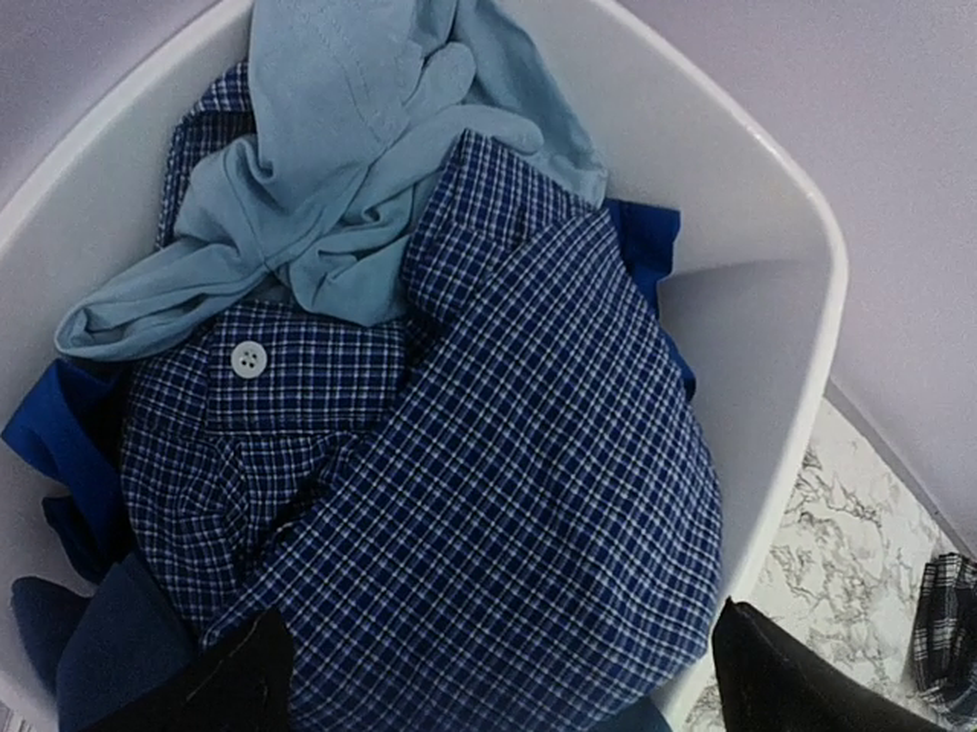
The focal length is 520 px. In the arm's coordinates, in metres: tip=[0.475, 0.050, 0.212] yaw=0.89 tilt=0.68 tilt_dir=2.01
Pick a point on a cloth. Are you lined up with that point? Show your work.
Cloth: pixel (483, 552)
Spot straight below the gripper: (445, 588)
Offset right in the image: about 0.011 m
Offset up in the image: about 0.010 m
Image right, in the arm's axes = (cos(yaw), sin(yaw)) = (cos(0.89), sin(0.89)) = (0.629, 0.777)
Image up, in the arm's axes = (-sin(yaw), cos(yaw)) = (-0.777, 0.629)
Move = offset right * image right + offset up * image up = 0.011 * (0.629, 0.777) + 0.010 * (-0.777, 0.629) = (-0.001, 0.015) m
Target = tip + move = (0.475, 0.050) + (-0.001, 0.015) = (0.474, 0.065) m
Distance to move = sqrt((-0.001)^2 + 0.015^2) = 0.015 m
Lined up (within 0.02 m)? 0.015 < 0.02, so yes
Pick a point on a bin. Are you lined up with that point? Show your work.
Bin: pixel (754, 293)
Spot straight below the gripper: (445, 588)
Offset right in the image: about 0.164 m
Offset up in the image: about 0.116 m
Image right, in the arm's axes = (cos(yaw), sin(yaw)) = (cos(0.89), sin(0.89)) = (0.629, 0.777)
Image up, in the arm's axes = (-sin(yaw), cos(yaw)) = (-0.777, 0.629)
Move = offset right * image right + offset up * image up = 0.164 * (0.629, 0.777) + 0.116 * (-0.777, 0.629) = (0.013, 0.200) m
Target = tip + move = (0.475, 0.050) + (0.013, 0.200) = (0.488, 0.250) m
Distance to move = sqrt(0.013^2 + 0.200^2) = 0.200 m
Lined up (within 0.02 m)? 0.200 >= 0.02, so no
